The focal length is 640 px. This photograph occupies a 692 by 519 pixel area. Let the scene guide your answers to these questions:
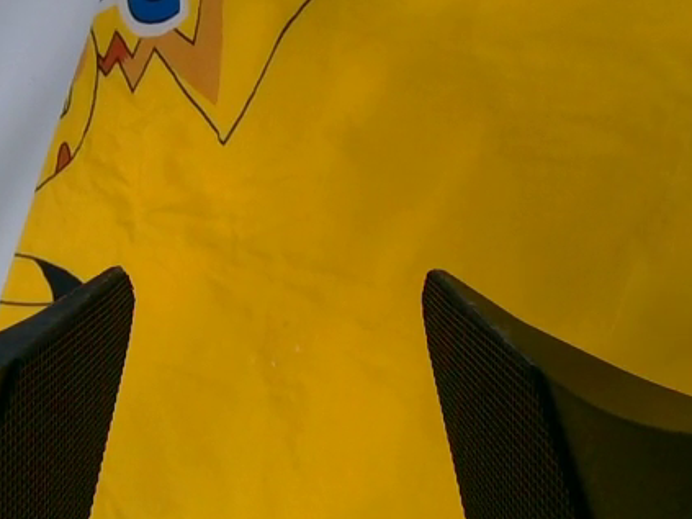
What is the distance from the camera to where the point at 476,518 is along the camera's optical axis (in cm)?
11.7

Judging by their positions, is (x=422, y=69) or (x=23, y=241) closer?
(x=422, y=69)

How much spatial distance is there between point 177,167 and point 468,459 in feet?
0.862

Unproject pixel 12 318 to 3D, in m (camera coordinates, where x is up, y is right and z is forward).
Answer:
(-0.039, -0.216, 0.399)

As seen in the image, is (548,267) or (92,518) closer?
(548,267)

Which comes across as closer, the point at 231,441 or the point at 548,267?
the point at 548,267

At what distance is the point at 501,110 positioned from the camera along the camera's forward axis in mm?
256

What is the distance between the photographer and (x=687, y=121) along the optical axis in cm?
22.4

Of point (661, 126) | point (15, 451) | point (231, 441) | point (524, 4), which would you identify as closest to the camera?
point (15, 451)

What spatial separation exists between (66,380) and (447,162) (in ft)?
0.631

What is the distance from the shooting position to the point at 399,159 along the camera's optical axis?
27.6 cm

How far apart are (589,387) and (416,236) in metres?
0.184

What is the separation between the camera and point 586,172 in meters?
0.238

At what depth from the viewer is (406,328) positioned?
0.267 metres

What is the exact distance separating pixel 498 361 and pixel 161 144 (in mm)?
290

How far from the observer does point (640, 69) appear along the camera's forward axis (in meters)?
0.233

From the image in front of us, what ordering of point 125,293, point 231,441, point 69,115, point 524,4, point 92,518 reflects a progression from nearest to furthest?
point 125,293, point 524,4, point 231,441, point 92,518, point 69,115

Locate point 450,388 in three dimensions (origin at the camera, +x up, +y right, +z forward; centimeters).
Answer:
(-2.5, 2.0, 13.2)

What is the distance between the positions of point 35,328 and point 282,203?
0.206 meters

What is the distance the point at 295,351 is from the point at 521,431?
204 mm

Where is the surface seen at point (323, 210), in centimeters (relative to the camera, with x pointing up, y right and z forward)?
(2.3, -1.1, 29.3)

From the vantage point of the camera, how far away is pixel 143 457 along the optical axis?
0.332m

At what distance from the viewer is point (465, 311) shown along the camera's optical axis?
0.122m
